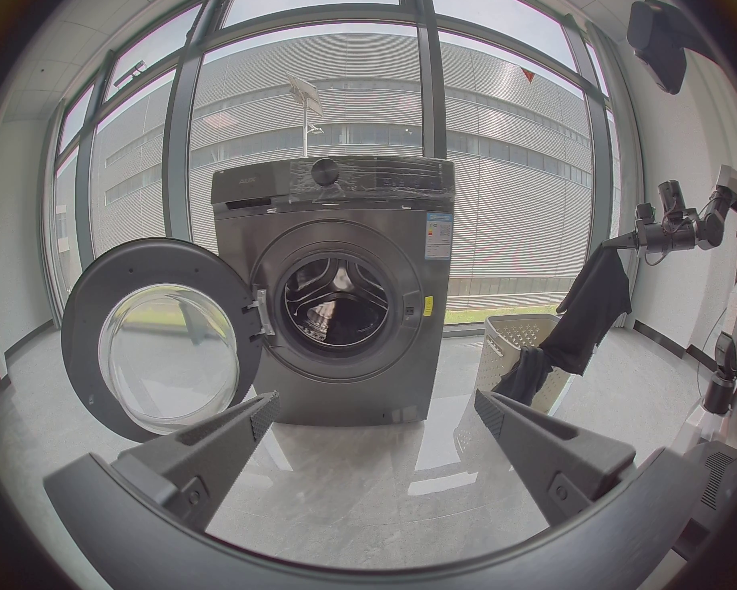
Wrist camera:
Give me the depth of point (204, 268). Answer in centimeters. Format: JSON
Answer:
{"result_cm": 35.5}
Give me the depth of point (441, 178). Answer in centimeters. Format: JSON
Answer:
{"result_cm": 41.4}
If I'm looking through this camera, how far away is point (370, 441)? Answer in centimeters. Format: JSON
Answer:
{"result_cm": 62.7}
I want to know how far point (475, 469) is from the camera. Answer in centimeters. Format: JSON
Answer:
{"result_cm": 48.8}
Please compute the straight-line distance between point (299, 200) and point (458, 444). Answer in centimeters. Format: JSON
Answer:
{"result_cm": 86.7}
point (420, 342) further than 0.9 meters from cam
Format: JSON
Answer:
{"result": false}
